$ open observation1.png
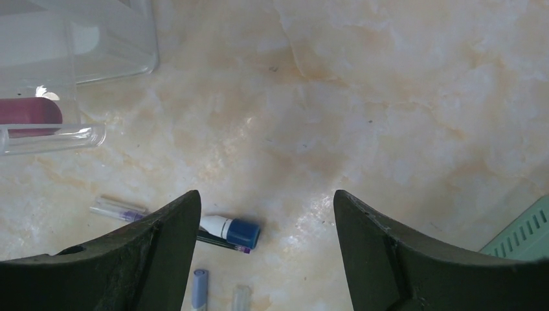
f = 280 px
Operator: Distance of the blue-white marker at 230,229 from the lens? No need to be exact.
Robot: Roughly 225 mm.
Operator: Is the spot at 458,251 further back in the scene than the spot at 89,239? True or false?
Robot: false
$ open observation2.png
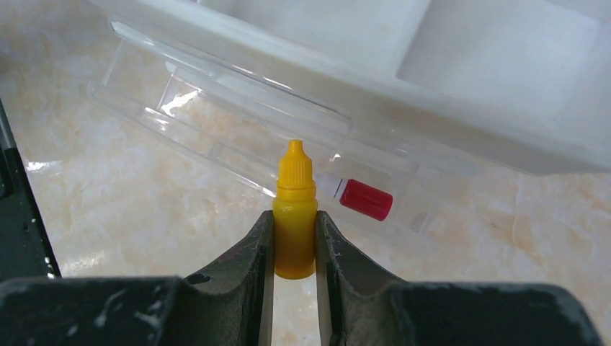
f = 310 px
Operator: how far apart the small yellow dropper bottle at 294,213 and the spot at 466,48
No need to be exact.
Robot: I'd say 87 mm.
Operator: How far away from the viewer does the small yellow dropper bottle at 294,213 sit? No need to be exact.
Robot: Roughly 131 mm from the viewpoint.
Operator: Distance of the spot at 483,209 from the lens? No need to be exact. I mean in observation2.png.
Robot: It's roughly 304 mm from the lens.
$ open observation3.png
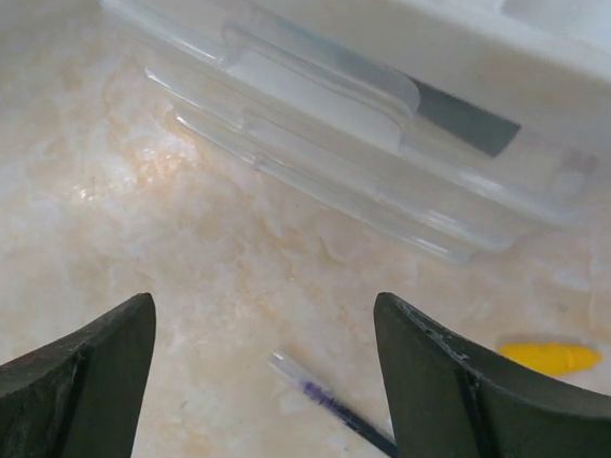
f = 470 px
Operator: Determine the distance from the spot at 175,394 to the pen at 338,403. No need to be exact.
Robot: Best guess: 110 mm.
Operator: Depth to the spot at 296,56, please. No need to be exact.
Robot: It's roughly 186 mm from the lens.
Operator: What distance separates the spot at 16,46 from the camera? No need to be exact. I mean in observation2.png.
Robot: I'd say 336 mm.
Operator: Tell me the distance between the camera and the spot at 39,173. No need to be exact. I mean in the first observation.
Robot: It's about 245 mm away.
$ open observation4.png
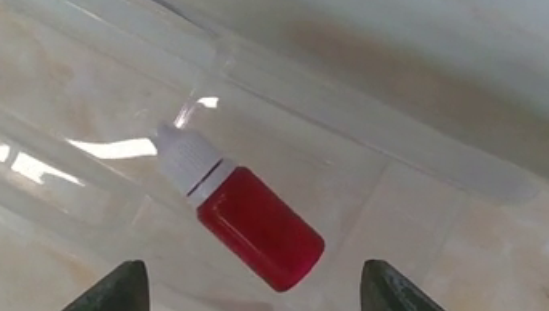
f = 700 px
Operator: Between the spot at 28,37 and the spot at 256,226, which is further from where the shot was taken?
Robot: I'd go with the spot at 28,37.
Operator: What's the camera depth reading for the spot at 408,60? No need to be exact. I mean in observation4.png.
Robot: The spot at 408,60 sits about 65 mm away.
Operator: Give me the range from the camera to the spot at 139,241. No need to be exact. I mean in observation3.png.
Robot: The spot at 139,241 sits about 329 mm away.
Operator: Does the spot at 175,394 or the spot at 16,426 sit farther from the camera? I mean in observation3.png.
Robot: the spot at 175,394
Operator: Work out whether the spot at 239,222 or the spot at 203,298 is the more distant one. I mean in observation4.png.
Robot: My answer is the spot at 203,298.
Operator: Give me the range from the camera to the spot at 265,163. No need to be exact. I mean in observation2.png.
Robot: 318 mm.
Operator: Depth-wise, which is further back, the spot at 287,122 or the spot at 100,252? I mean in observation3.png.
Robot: I'd go with the spot at 100,252.
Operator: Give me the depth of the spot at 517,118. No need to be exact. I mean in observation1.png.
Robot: Close to 216 mm.
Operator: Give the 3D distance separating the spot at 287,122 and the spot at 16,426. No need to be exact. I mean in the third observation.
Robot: Approximately 186 mm.
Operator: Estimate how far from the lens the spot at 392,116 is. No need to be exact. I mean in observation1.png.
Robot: The camera is 222 mm from the spot at 392,116.
